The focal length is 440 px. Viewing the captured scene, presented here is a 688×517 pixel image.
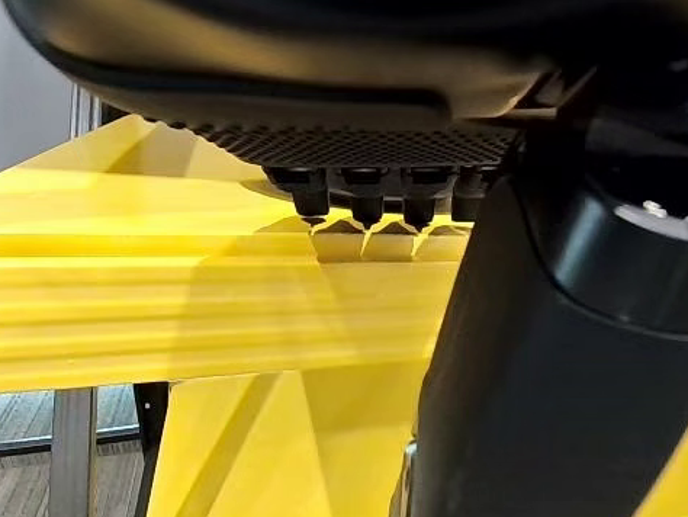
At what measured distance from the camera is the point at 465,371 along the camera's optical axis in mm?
72

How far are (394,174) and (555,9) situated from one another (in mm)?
65

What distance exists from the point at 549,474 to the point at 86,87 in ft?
0.295

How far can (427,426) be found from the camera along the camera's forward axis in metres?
0.085

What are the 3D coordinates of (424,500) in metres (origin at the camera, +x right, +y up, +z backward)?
(0.016, -0.047, -0.084)

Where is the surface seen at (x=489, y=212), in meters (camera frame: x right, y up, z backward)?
(0.023, 0.007, -0.069)

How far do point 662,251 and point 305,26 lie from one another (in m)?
0.049

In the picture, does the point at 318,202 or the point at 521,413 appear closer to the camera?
the point at 521,413

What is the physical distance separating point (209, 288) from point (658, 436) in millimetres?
112

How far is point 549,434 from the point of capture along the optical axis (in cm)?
6.5

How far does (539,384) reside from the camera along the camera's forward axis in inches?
2.43

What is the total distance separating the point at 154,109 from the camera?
70mm

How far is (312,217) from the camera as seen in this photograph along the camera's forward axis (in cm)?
13.6

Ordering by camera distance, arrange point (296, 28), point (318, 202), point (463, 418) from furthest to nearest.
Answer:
point (318, 202)
point (463, 418)
point (296, 28)

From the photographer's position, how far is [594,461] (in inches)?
2.52

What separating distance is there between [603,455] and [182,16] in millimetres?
81

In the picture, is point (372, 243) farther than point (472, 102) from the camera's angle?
Yes

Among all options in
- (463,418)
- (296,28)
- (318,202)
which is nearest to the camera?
(296,28)

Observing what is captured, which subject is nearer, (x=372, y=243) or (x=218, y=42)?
(x=218, y=42)

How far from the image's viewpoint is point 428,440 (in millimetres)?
84

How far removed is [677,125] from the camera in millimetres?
52

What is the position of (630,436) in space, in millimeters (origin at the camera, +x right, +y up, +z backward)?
(41, -26, -60)
